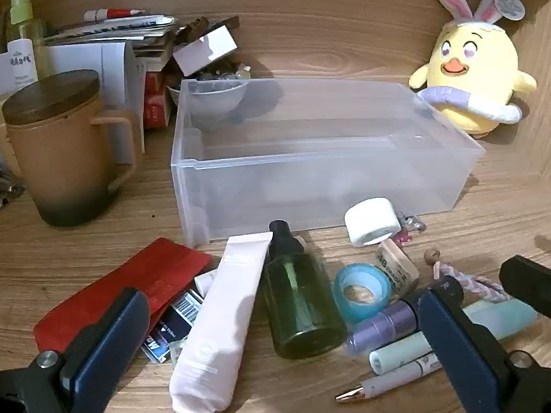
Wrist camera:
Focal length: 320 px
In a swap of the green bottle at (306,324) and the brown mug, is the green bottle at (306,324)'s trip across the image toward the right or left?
left
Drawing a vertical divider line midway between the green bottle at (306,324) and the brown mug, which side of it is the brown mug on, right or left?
left
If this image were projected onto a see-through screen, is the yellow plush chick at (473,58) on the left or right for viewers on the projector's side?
right
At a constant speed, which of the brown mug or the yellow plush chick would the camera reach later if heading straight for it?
the yellow plush chick
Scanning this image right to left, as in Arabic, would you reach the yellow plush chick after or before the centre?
before
